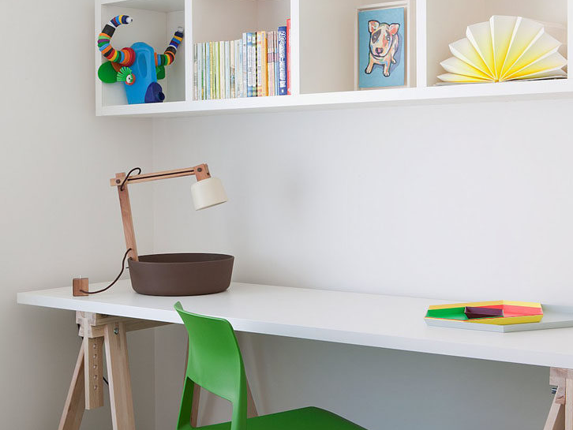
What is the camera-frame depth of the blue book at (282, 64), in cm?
272.9
